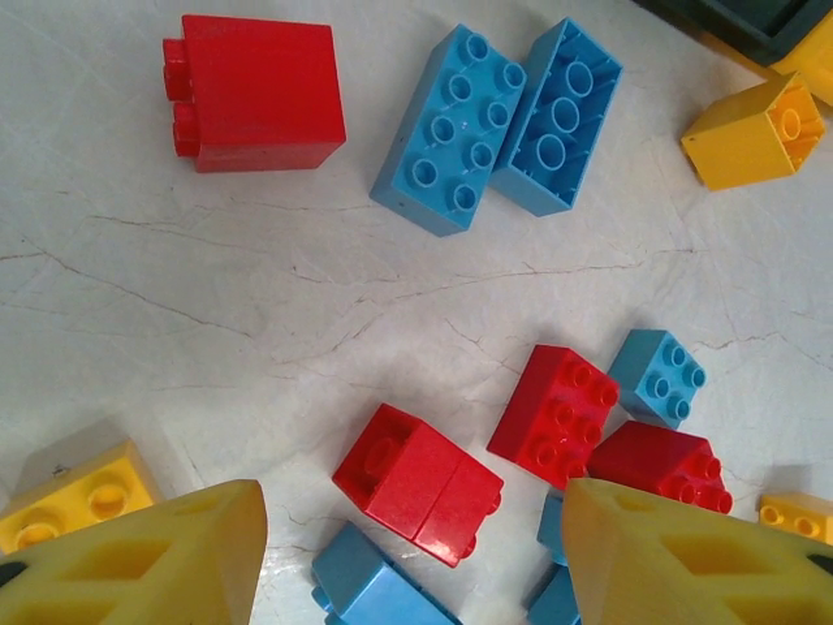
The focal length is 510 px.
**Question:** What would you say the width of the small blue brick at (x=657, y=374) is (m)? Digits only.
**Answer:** 0.036

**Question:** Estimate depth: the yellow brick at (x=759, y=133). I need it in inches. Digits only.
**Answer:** 8.3

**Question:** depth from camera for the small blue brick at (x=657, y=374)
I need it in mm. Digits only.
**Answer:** 212

